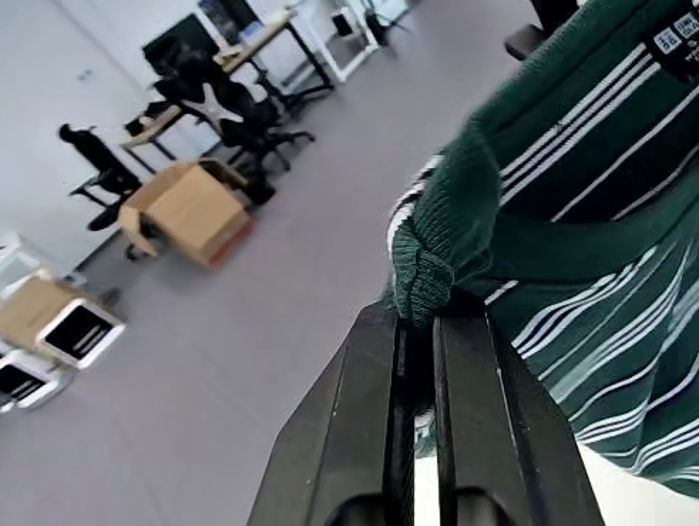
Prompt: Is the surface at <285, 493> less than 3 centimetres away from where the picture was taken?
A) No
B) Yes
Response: A)

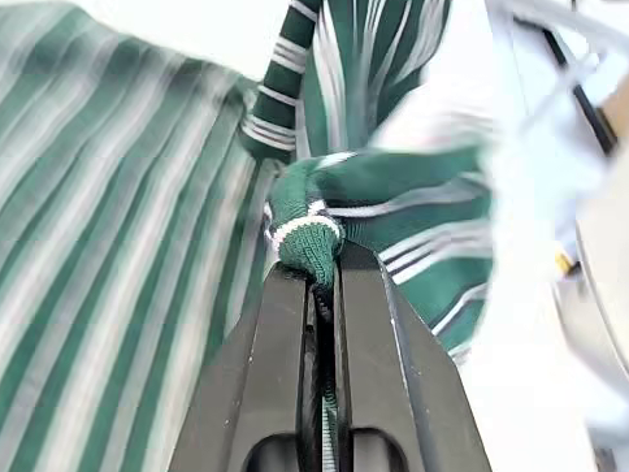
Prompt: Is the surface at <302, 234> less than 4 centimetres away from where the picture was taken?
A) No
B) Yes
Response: A)

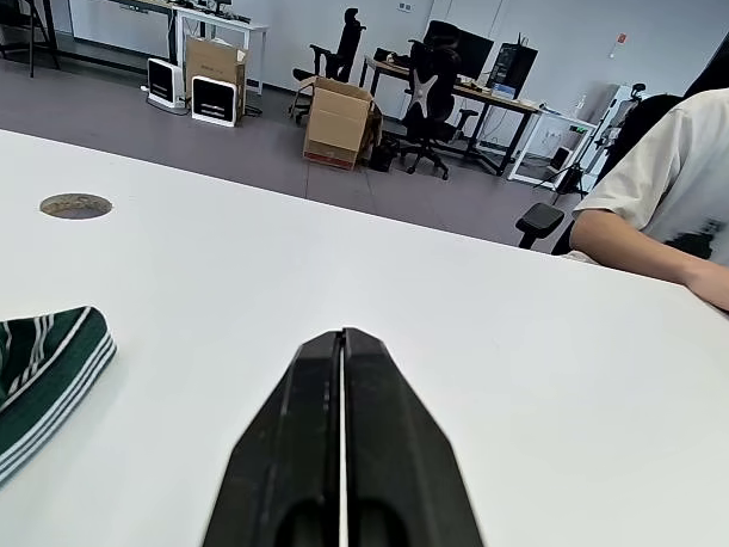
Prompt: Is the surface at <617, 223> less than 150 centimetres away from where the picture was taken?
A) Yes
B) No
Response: A)

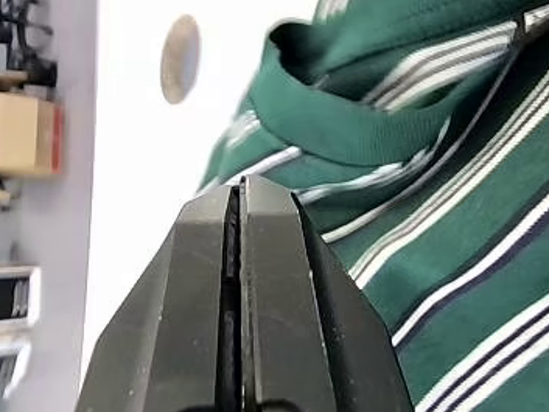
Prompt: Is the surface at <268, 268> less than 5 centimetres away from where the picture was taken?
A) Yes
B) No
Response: B)

